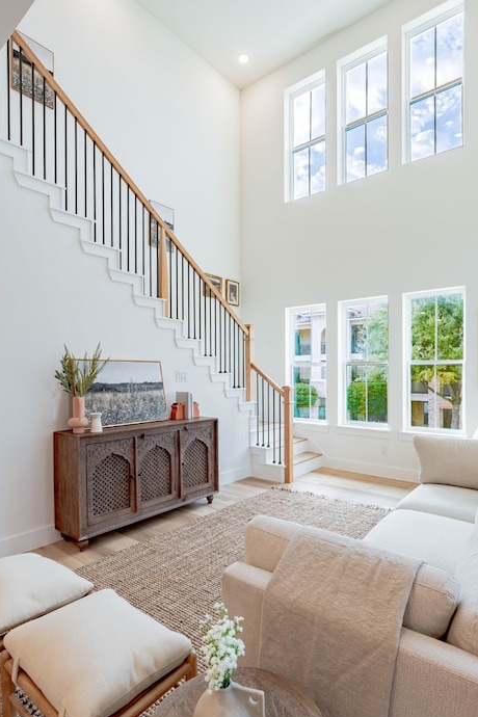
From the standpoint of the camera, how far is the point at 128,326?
4.13m

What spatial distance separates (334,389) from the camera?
238 inches

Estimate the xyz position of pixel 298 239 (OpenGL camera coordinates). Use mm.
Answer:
(927, 1826, -6460)

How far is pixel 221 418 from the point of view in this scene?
5099 millimetres

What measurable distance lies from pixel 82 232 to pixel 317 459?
4.10 m

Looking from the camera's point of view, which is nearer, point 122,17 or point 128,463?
point 128,463

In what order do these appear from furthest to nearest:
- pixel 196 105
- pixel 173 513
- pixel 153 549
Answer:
1. pixel 196 105
2. pixel 173 513
3. pixel 153 549

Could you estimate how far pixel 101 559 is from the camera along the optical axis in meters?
3.22

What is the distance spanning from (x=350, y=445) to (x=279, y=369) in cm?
169

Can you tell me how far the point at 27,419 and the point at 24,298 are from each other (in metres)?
0.94

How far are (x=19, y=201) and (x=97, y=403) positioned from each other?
1727 millimetres

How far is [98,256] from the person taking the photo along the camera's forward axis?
3.88 m

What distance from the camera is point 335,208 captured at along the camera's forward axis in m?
6.00

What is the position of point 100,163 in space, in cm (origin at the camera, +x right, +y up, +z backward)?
(-160, 227, -502)

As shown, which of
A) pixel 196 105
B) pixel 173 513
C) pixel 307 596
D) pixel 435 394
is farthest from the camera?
pixel 196 105

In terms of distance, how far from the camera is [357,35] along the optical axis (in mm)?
5739

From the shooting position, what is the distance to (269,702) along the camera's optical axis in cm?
112

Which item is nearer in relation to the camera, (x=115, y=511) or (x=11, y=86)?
(x=115, y=511)

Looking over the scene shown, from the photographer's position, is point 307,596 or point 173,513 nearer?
point 307,596

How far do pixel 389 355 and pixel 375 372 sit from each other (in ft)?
1.12

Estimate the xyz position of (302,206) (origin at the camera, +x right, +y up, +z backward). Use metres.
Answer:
(0.98, 2.32, -6.40)

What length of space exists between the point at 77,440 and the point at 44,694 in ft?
6.97

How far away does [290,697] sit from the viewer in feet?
3.71
